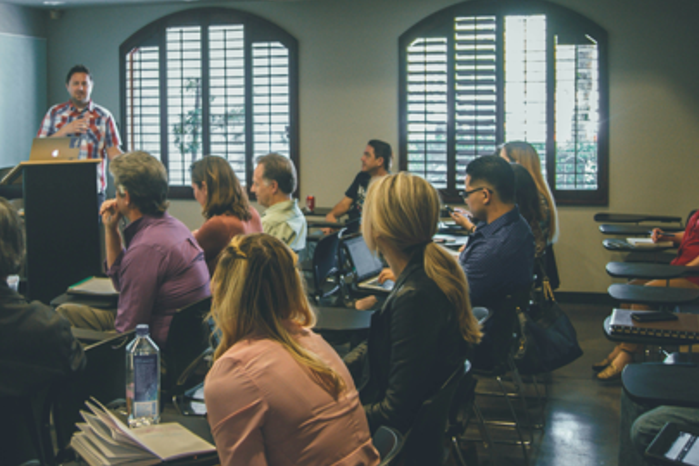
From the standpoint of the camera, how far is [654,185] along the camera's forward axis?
260 inches

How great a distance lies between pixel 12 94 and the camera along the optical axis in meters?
7.22

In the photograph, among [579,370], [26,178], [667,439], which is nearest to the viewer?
[667,439]

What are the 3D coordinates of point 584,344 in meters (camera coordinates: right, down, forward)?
(1.67, 0.79, 5.51)

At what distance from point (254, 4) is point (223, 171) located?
4009 mm

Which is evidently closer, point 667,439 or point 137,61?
point 667,439

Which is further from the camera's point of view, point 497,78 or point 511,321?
point 497,78

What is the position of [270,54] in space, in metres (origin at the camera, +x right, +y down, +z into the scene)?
(-0.76, -1.70, 7.29)

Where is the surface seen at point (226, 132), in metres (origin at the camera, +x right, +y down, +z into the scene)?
(-1.20, -0.99, 7.50)

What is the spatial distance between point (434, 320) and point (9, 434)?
3.95 feet

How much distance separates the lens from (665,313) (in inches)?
124

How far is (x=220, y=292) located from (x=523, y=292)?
1.85 metres

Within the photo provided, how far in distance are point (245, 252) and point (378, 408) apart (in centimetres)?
72

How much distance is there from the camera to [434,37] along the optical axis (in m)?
6.88

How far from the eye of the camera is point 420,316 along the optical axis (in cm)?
223

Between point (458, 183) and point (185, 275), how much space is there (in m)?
4.21

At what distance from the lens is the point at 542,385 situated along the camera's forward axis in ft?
15.4

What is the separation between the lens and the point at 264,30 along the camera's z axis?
23.8 ft

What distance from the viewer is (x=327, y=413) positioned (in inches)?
65.2

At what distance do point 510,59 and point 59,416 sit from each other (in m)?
5.34

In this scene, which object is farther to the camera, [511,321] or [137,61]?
[137,61]

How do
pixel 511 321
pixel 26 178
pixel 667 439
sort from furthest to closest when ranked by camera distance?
pixel 26 178 → pixel 511 321 → pixel 667 439

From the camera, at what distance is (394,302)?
2.28 m
